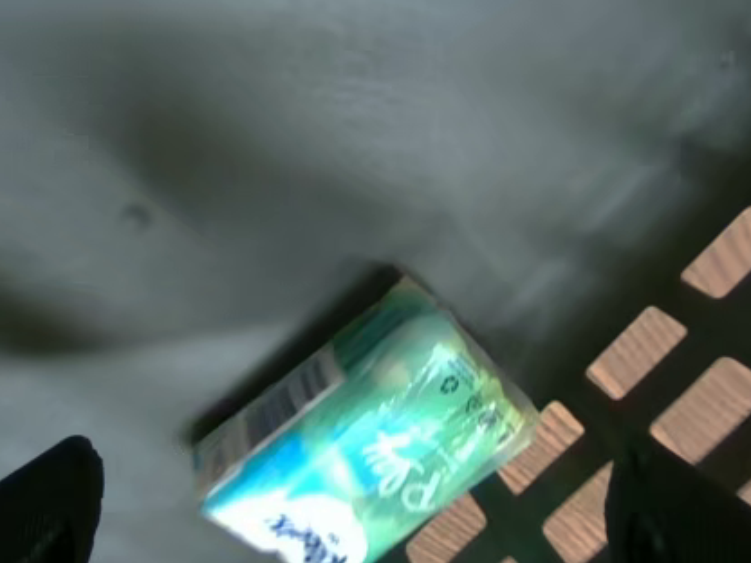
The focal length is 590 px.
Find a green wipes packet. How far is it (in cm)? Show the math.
Location: (396, 419)
Edges: (244, 539), (479, 350)
Size in pixels = sqrt((479 - 244)^2 + (539 - 350)^2) = 302 px
Actual size: about 7.3 cm
Depth = focal length * actual size / size in pixels = 590 * 7.3 / 302 = 14.3 cm
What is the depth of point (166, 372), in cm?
14.9
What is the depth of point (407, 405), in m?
0.132
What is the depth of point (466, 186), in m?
0.150
